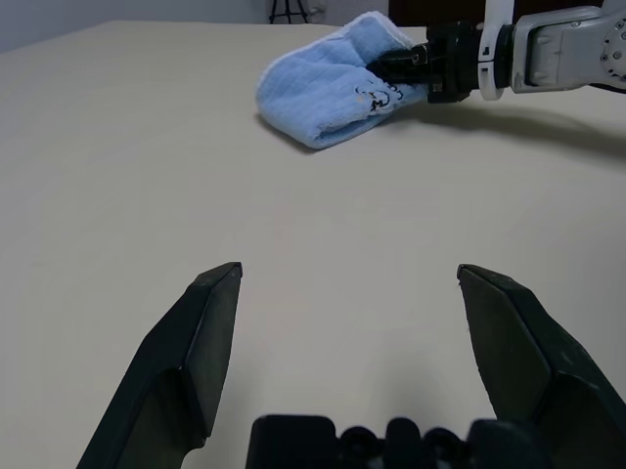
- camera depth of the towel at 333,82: 34.7 centimeters
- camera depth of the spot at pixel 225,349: 10.3 centimeters
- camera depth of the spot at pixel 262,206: 28.3 centimeters
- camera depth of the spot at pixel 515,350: 8.3 centimeters
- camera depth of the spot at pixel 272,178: 31.2 centimeters
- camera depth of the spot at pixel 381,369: 18.1 centimeters
